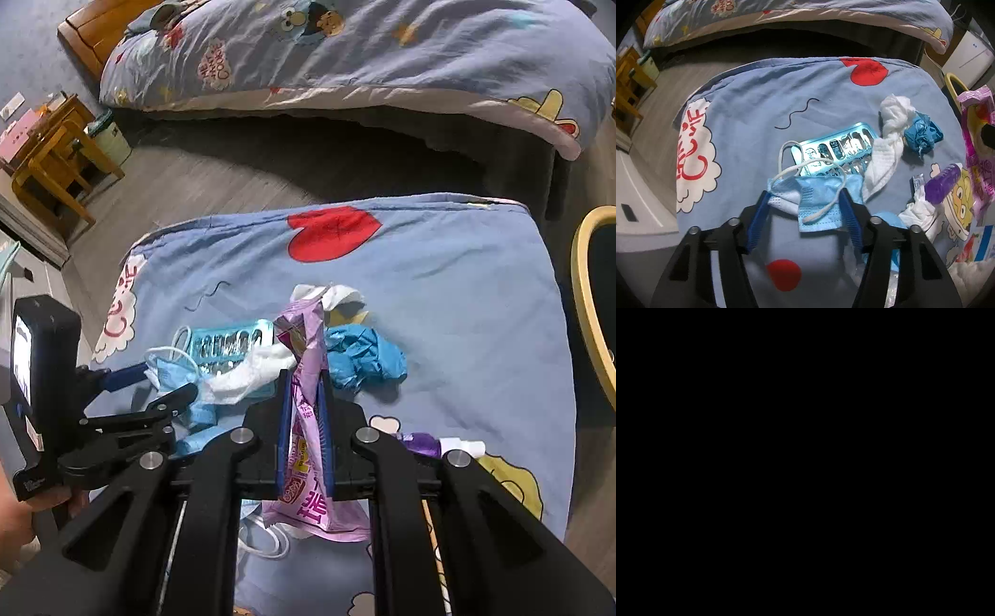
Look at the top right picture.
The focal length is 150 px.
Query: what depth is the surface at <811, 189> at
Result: 11.2 cm
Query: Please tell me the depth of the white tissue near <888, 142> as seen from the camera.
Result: 13.5 cm
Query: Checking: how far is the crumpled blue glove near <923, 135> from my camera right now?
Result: 12.7 cm
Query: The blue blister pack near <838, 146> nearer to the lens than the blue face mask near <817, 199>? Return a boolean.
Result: false
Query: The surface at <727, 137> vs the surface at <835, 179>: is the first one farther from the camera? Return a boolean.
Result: true
